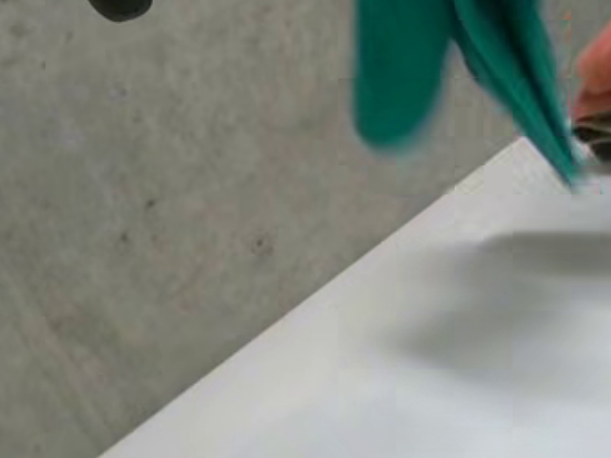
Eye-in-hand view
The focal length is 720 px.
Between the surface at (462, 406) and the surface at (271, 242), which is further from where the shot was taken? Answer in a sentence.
In this photo, of the surface at (271, 242) and the surface at (462, 406), the more distant one is the surface at (271, 242).
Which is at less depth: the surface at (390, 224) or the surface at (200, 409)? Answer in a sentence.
Measured from the camera, the closer of the surface at (390, 224) and the surface at (200, 409) is the surface at (200, 409).
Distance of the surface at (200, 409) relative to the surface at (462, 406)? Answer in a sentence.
A string stretched from the surface at (462, 406) to the surface at (200, 409) would measure 27.3 centimetres.
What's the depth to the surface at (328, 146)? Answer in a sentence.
The surface at (328, 146) lies at roughly 78.3 centimetres from the camera.
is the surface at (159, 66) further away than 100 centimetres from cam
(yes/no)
No.
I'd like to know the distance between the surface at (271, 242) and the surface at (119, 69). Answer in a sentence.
Between the surface at (271, 242) and the surface at (119, 69), the distance is 22.4 centimetres.
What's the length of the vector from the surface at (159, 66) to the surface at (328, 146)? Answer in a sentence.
The distance of the surface at (159, 66) from the surface at (328, 146) is about 19.9 centimetres.
